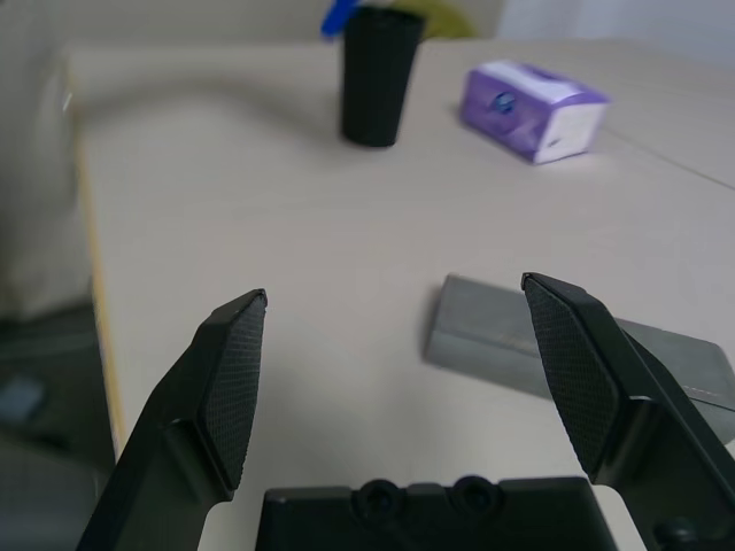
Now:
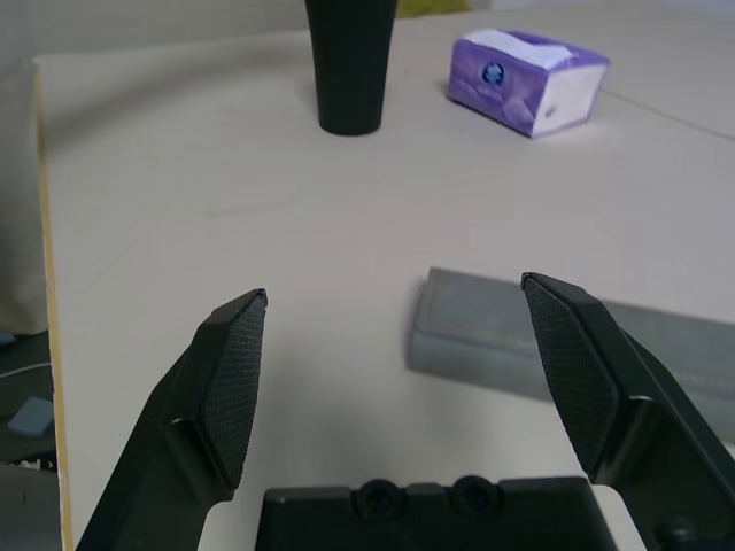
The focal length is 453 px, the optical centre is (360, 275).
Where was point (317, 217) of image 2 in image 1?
[339, 222]
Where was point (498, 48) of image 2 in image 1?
[511, 80]
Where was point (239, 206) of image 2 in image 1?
[266, 206]
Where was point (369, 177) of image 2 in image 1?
[386, 189]
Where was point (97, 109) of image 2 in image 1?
[127, 103]
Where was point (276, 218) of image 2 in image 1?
[301, 220]
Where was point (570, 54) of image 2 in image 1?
[576, 91]
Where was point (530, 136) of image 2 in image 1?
[534, 162]
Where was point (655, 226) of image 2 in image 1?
[644, 254]
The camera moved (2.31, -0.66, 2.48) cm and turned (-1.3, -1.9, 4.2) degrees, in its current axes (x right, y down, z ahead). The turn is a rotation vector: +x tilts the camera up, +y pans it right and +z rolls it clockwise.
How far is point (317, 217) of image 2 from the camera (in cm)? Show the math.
In image 1: (339, 222)
Lens distortion: small
Corrected for the turn = (339, 222) rotated by (1.3, 1.9, -4.2) degrees = (350, 213)
Disparity in x = 350 − 317 = 33 px
Pixels from centre = 350 − 360 = -10 px
Depth = (focal length × move right − pixels from centre × move ahead) / disparity = (453 × 2.31 − (-10) × 2.48) / 33 = (1046.43 − (-24.8)) / 33 = 1071.23 / 33 = 32.5 cm
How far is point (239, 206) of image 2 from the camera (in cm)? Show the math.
In image 1: (266, 206)
Lens distortion: small
Corrected for the turn = (266, 206) rotated by (1.3, 1.9, -4.2) degrees = (276, 202)
Disparity in x = 276 − 239 = 37 px
Pixels from centre = 276 − 360 = -84 px
Depth = (focal length × move right − pixels from centre × move ahead) / disparity = (453 × 2.31 − (-84) × 2.48) / 37 = (1046.43 − (-208.32)) / 37 = 1254.75 / 37 = 33.9 cm
